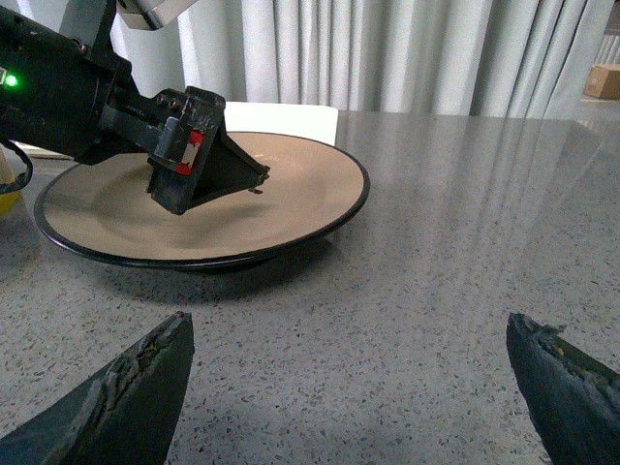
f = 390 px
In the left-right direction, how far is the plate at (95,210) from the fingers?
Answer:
0.151 m to the left
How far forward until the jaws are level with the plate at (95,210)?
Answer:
0.152 m
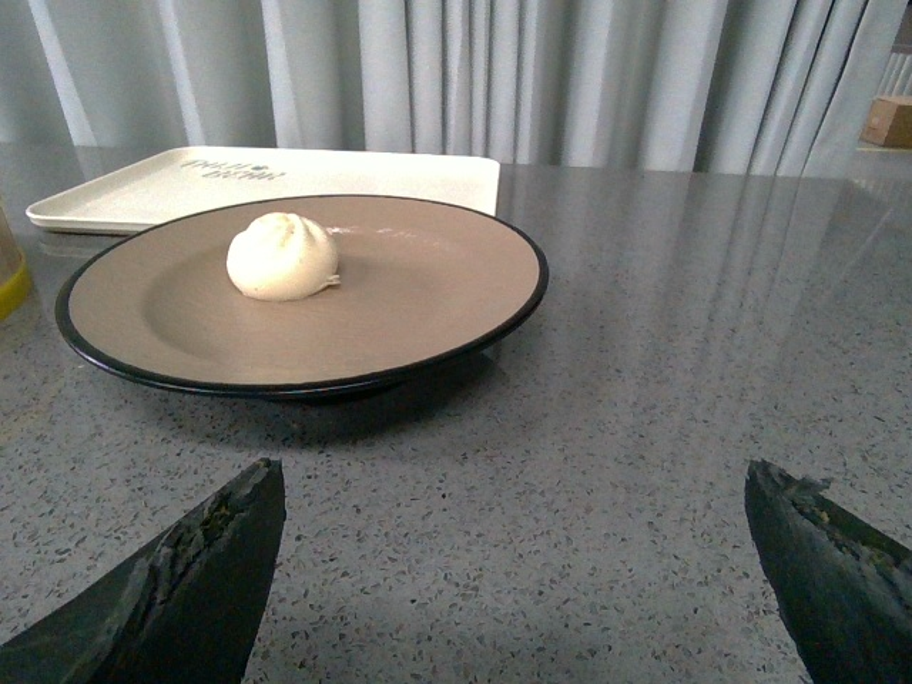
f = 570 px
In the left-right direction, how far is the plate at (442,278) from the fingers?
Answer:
0.017 m to the left
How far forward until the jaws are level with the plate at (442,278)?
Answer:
0.225 m
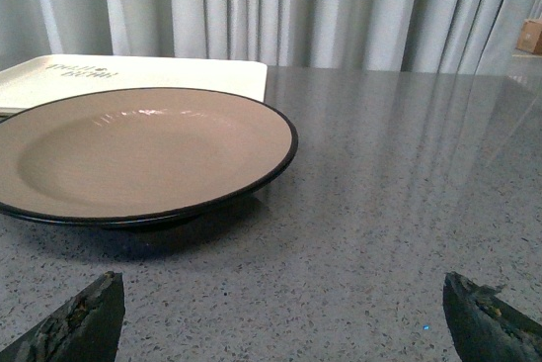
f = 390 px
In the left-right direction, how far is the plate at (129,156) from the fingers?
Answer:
0.100 m to the left
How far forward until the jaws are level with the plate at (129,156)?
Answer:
0.215 m
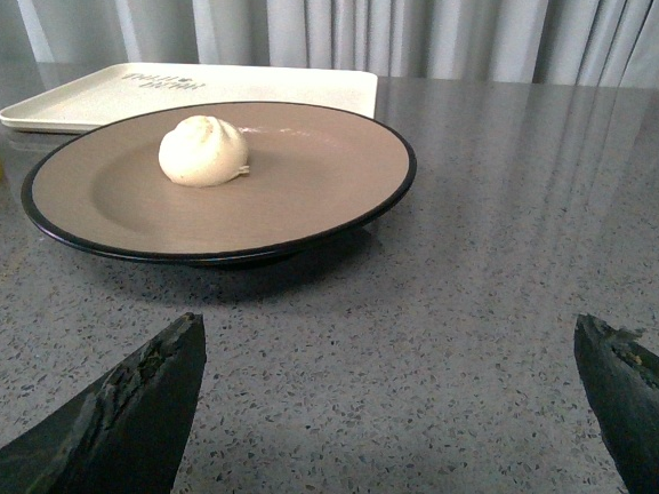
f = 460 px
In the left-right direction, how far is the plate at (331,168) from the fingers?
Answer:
0.017 m to the left
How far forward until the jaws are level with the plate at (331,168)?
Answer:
0.225 m
